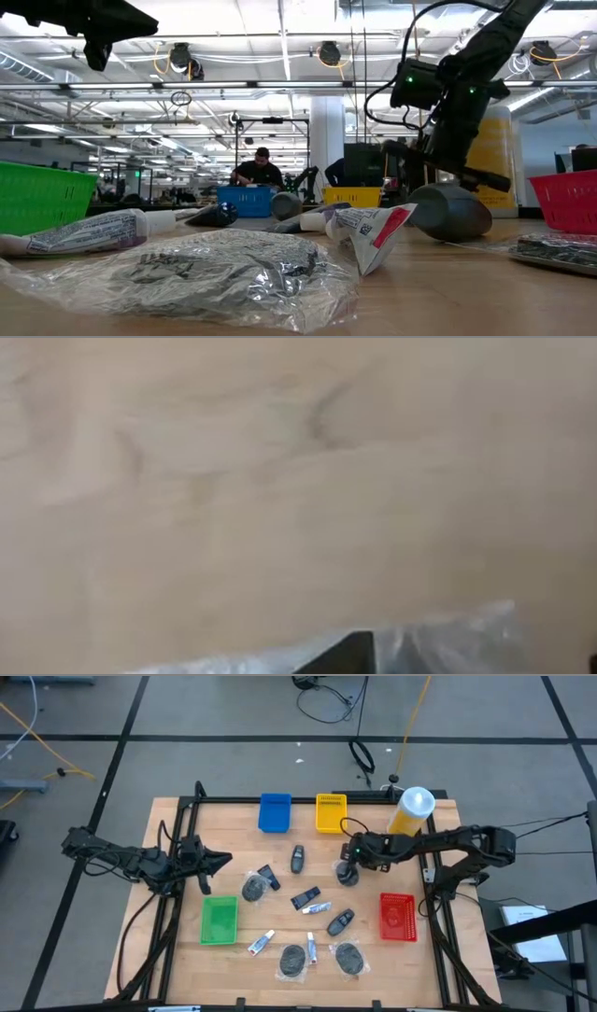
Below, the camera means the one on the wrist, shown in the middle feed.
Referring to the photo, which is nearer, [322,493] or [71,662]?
[322,493]

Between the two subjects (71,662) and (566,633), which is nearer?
(566,633)

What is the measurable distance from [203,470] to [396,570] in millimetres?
47

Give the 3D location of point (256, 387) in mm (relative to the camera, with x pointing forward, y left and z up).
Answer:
(129, 7, 23)

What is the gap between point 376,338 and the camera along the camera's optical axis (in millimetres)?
114

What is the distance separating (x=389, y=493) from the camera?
11.5 centimetres

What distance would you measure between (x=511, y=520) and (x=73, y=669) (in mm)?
116

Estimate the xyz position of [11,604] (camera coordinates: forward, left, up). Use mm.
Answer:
(177, 71, -25)

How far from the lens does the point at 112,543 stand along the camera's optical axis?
0.155 metres

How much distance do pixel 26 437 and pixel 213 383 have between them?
0.057 meters

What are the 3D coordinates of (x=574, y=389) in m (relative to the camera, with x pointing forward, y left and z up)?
(0.096, -0.044, 0.019)

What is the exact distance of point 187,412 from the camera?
13.9 centimetres

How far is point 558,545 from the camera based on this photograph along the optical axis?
9.9 cm

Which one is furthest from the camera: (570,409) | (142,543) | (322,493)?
(142,543)

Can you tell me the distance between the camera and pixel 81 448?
0.515ft

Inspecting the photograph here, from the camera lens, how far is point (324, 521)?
0.123 meters

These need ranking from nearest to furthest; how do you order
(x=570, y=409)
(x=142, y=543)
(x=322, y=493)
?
1. (x=570, y=409)
2. (x=322, y=493)
3. (x=142, y=543)

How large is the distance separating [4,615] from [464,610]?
12.5cm

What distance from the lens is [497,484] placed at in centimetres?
10.4

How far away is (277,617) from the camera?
13.1 centimetres

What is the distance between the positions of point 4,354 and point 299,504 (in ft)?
0.285

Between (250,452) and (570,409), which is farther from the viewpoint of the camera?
(250,452)

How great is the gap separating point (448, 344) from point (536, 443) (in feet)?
0.074
